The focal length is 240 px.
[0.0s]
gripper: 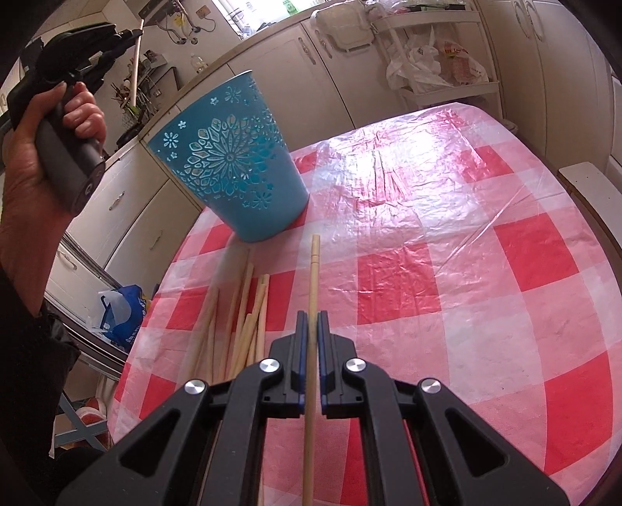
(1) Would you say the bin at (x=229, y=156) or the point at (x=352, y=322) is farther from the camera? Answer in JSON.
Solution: {"value": "bin at (x=229, y=156)"}
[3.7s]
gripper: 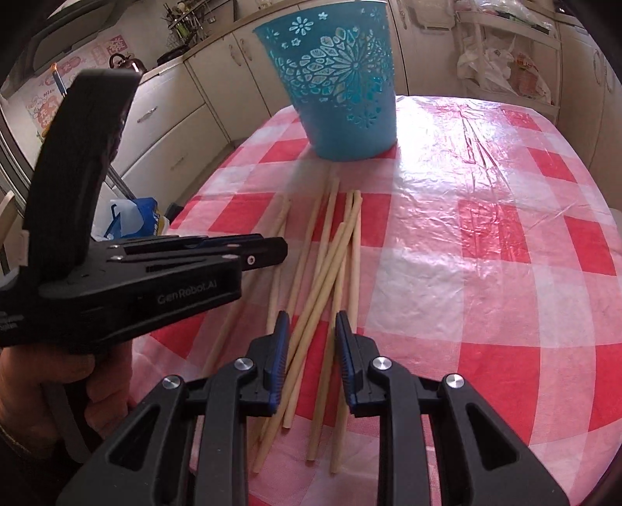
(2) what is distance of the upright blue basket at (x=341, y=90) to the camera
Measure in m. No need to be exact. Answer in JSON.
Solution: {"value_m": 0.16}
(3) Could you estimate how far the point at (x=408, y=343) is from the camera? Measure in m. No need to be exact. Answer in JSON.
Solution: {"value_m": 0.11}
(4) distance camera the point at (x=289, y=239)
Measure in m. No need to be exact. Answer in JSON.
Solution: {"value_m": 0.18}
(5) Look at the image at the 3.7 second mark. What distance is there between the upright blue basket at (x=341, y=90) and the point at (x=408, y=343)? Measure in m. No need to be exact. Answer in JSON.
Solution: {"value_m": 0.19}
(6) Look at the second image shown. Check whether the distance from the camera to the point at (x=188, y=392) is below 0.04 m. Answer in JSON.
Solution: {"value": false}
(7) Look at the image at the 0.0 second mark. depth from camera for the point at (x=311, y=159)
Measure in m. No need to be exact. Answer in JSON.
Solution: {"value_m": 0.34}
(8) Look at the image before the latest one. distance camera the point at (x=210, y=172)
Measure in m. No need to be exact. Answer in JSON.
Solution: {"value_m": 0.18}
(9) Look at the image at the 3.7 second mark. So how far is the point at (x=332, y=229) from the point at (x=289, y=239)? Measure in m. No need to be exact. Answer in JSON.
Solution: {"value_m": 0.03}
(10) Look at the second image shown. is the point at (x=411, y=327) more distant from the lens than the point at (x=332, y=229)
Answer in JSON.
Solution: {"value": false}
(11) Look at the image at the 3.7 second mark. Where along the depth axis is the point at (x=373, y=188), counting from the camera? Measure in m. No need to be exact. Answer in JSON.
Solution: {"value_m": 0.19}
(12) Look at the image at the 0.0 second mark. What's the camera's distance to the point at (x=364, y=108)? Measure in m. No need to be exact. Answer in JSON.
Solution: {"value_m": 0.87}
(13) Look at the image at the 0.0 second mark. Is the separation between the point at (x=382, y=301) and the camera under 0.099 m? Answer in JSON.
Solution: {"value": false}
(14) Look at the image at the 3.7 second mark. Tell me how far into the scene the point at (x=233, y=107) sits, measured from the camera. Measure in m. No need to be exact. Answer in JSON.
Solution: {"value_m": 1.14}
